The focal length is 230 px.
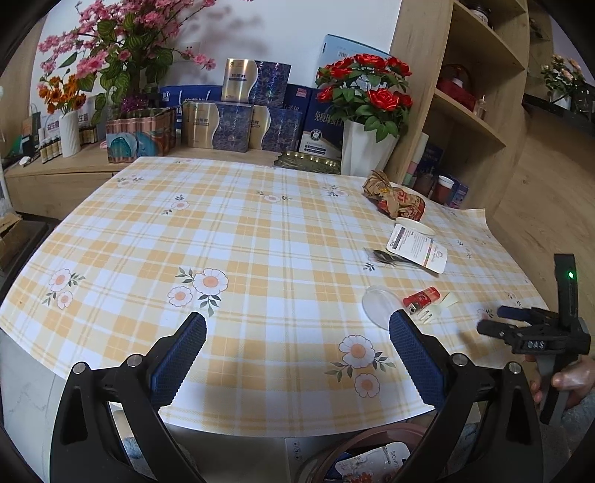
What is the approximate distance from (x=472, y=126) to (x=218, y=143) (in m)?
0.938

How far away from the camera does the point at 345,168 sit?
0.665 meters

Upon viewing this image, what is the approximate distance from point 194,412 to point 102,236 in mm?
269

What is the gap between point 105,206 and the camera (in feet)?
0.963

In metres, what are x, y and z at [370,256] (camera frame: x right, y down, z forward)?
(0.114, 0.014, 0.336)

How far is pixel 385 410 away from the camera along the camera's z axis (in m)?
0.158

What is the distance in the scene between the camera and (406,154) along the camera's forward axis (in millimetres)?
579

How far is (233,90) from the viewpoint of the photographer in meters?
0.601

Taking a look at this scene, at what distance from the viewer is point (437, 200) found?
719mm

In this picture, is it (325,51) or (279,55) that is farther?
(279,55)

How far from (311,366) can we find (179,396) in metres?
0.118

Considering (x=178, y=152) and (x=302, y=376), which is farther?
(x=178, y=152)

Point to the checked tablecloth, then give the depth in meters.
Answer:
[242, 242], 0.302 meters

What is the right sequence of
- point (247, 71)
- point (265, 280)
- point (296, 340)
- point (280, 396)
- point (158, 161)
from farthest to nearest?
point (247, 71) > point (158, 161) > point (265, 280) > point (296, 340) > point (280, 396)

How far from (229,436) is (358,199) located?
1.627ft

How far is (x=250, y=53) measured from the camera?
0.635 metres

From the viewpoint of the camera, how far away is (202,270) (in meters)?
0.247

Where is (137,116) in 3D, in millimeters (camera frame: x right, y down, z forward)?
(-575, -476, 581)
